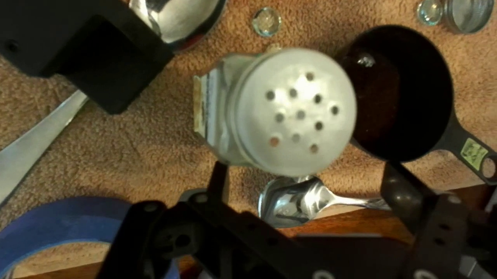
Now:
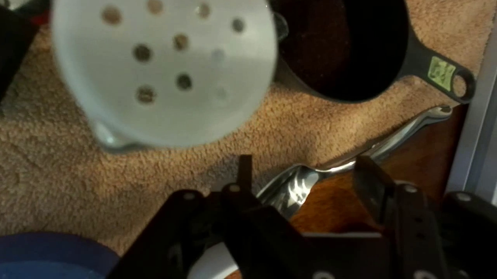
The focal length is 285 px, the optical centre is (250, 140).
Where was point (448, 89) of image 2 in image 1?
[477, 168]
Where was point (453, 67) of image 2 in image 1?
[486, 151]
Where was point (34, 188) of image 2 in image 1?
[130, 167]
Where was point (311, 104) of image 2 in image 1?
[352, 152]
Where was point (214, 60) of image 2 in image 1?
[316, 128]
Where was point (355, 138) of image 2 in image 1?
hidden
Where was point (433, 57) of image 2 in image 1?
[468, 138]
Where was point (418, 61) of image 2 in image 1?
[454, 139]
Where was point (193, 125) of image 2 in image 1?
[294, 164]
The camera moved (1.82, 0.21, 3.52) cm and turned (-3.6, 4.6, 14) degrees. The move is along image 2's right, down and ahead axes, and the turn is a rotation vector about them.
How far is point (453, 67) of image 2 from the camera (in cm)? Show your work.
In image 1: (486, 151)
Lens distortion: small
Corrected for the turn = (486, 151) rotated by (3.6, -4.6, -14) degrees = (445, 81)
Shift in y = 81 - 67 = 14 px
Pixels from centre = 81 - 140 = -59 px
Depth = (focal length * move down - pixels from centre * move ahead) / shift = (285 * 0.21 - (-59) * 3.52) / 14 = (59.85 - (-207.68)) / 14 = 267.53 / 14 = 19.1 cm
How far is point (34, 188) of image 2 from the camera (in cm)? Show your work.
In image 1: (130, 167)
Lens distortion: small
Corrected for the turn = (130, 167) rotated by (3.6, -4.6, -14) degrees = (112, 182)
Shift in x = 112 - 34 = 78 px
Pixels from centre = 112 - 250 = -138 px
Depth = (focal length * move right - pixels from centre * move ahead) / shift = (285 * 1.82 - (-138) * 3.52) / 78 = (518.7 - (-485.76)) / 78 = 1004.46 / 78 = 12.9 cm
